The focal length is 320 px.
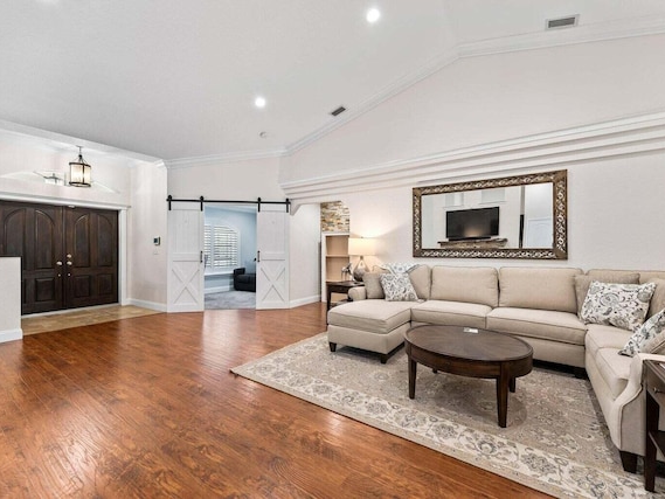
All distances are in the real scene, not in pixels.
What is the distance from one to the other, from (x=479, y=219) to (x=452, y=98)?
1.75 metres

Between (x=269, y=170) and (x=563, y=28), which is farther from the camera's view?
(x=269, y=170)

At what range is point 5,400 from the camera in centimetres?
253

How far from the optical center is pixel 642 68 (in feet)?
11.5

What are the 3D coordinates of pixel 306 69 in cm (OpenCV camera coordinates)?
(-35, -238, 417)

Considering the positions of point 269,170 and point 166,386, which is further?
point 269,170

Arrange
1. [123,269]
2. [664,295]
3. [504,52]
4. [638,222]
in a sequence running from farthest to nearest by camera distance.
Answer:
1. [123,269]
2. [504,52]
3. [638,222]
4. [664,295]

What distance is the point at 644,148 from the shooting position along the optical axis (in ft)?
11.5

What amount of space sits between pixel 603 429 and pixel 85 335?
5856 millimetres

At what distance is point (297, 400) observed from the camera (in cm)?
263

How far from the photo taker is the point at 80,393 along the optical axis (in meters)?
2.69

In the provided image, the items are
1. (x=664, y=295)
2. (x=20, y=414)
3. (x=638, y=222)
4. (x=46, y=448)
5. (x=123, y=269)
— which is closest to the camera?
(x=46, y=448)

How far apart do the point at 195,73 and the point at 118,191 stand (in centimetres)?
431

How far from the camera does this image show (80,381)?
2921 millimetres

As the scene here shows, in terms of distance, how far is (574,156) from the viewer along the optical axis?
12.6 feet

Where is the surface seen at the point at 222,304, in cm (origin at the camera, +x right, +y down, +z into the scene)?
(-248, 123, 701)

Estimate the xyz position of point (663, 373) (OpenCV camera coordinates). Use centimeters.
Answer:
(153, 58, 152)

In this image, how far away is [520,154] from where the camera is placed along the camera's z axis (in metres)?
4.11

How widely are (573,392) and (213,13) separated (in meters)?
4.82

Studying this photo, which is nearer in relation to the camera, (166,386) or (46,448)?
(46,448)

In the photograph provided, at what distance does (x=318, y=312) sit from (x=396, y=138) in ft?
11.2

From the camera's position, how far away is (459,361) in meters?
2.34

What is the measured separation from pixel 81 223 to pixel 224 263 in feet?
12.7
